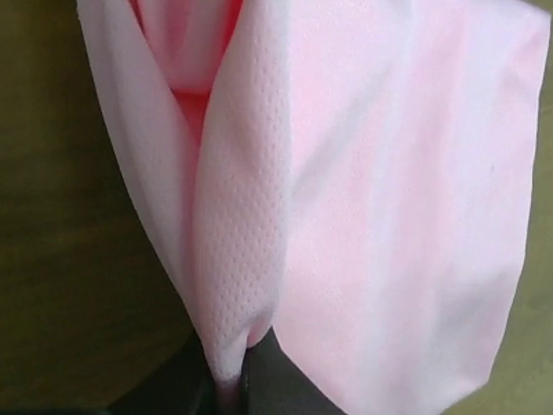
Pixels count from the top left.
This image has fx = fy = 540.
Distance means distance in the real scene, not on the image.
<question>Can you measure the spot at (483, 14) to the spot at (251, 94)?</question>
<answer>147 millimeters</answer>
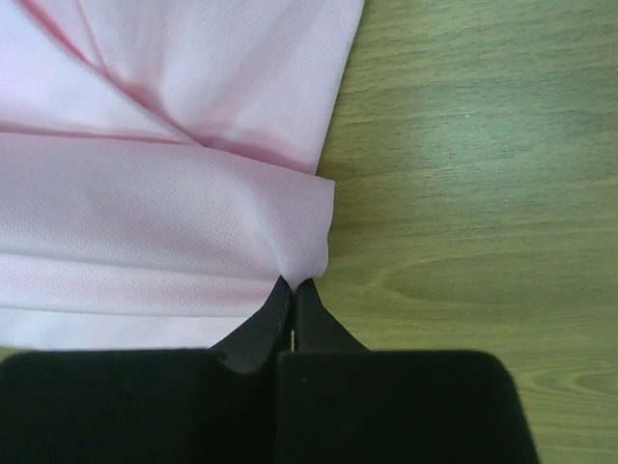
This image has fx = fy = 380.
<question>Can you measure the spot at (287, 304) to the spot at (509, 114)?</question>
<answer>100 millimeters</answer>
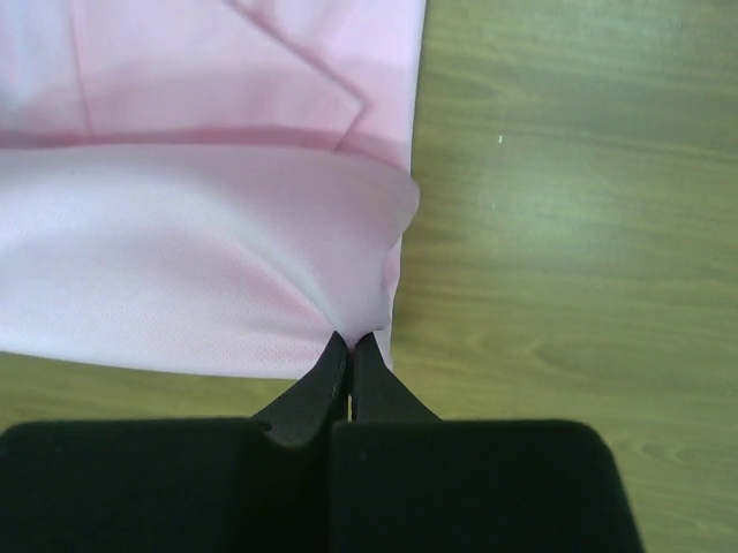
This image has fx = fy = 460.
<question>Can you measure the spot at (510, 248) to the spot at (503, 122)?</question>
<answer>66 millimeters</answer>
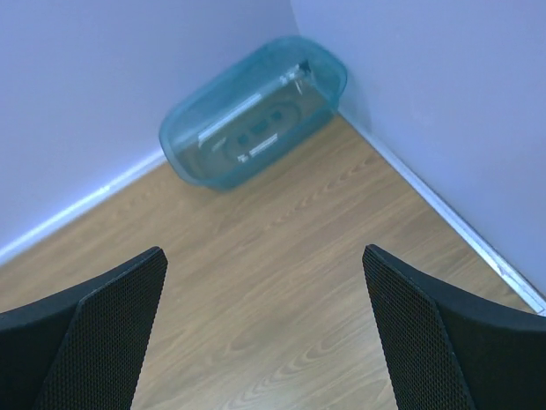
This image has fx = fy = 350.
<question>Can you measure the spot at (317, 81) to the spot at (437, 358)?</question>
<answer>670 millimeters</answer>
